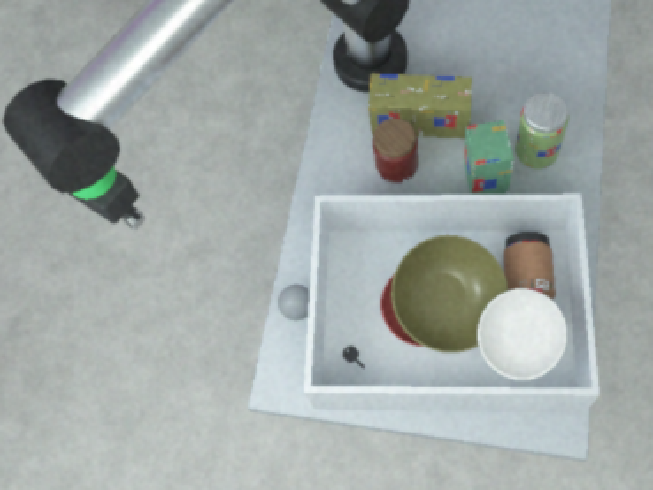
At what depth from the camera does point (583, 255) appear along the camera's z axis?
47.21 inches

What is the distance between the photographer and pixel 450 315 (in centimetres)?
127.0

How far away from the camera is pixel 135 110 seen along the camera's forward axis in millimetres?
2292

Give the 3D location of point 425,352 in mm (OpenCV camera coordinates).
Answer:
(152, 165, 1292)

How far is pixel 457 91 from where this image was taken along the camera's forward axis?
1356 millimetres

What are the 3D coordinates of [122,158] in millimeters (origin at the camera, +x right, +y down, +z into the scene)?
(-535, -229, 2239)

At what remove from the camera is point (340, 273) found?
135.7 cm

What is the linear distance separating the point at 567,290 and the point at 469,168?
246mm

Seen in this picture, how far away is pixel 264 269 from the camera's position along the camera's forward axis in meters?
2.072

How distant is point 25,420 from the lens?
1.999 m

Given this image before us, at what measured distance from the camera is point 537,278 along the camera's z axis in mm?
1238

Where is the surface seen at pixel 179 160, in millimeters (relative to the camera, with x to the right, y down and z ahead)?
(-384, -223, 2218)

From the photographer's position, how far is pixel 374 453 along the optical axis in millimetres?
1875

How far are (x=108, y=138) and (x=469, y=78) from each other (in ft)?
1.974
